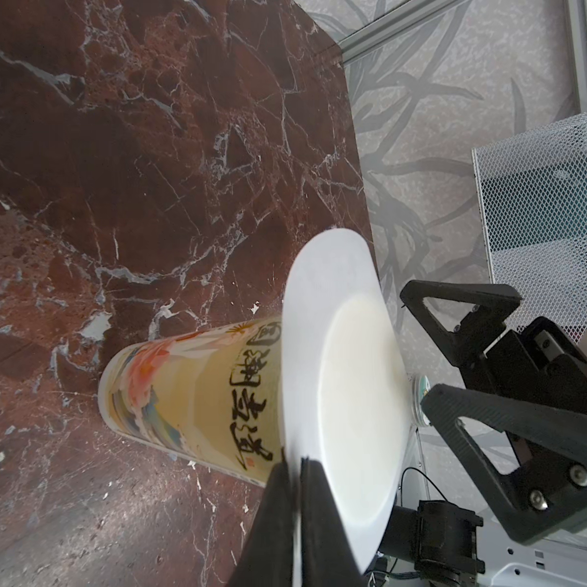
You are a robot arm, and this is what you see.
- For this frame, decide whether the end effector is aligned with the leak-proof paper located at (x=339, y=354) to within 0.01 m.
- no
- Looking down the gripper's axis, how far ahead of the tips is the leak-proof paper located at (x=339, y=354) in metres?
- 0.036 m
